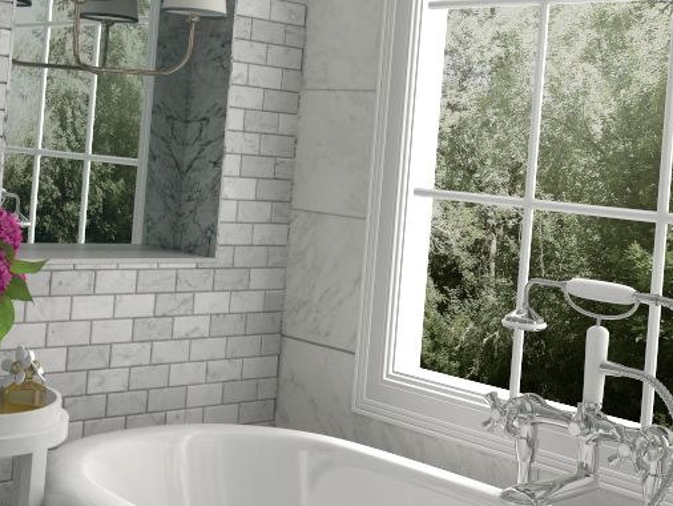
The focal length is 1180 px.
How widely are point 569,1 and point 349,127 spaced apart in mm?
797

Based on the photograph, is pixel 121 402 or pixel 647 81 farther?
pixel 647 81

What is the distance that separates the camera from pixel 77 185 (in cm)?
329

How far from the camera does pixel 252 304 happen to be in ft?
11.6

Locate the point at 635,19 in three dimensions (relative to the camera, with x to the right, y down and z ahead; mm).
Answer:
(2189, -1709, 8537)

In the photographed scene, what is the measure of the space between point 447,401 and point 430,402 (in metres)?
0.06

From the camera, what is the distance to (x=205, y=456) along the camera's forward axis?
10.1 feet

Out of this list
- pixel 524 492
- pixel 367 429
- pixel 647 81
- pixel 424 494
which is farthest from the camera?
pixel 647 81

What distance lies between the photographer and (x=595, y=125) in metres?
8.80

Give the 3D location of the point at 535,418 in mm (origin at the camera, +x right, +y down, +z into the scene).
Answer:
(453, 375, 2730)

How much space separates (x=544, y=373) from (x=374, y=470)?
6.41 meters

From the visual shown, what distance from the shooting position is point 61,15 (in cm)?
319

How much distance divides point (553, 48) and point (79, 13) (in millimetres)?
6596

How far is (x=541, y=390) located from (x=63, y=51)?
6.61m

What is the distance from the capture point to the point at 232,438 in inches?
122

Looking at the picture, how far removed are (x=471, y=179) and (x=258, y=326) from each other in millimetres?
6293

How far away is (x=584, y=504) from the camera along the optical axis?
2.85 meters

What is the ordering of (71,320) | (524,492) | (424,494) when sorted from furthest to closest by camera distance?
(71,320) > (424,494) > (524,492)

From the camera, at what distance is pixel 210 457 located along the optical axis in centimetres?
307

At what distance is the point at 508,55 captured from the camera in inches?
369

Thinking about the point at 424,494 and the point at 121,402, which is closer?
the point at 424,494

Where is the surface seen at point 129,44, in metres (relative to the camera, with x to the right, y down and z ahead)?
(-0.60, -0.60, 3.35)

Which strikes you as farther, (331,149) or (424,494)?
(331,149)
